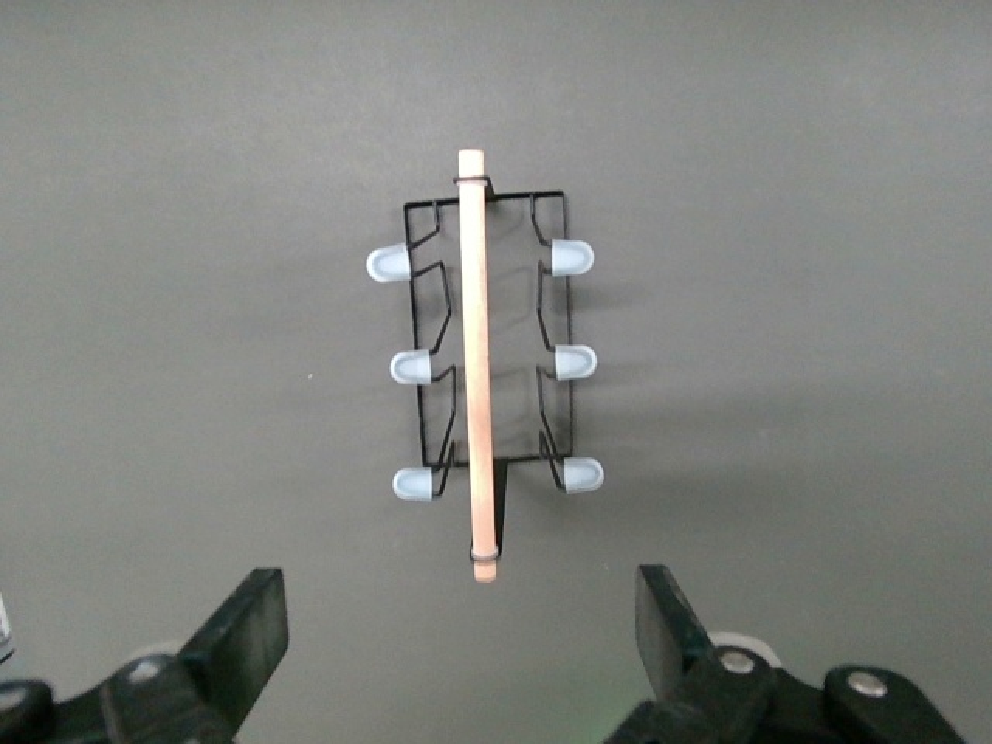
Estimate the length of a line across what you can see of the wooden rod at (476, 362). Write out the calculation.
True size ≈ 25.4 cm
Edge pixels: (470, 149), (484, 581)
Size in the image = sqrt((484 - 470)^2 + (581 - 149)^2) = 432 px
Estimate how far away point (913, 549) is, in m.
0.545
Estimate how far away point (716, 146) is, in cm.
47.9
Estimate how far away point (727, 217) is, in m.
0.490
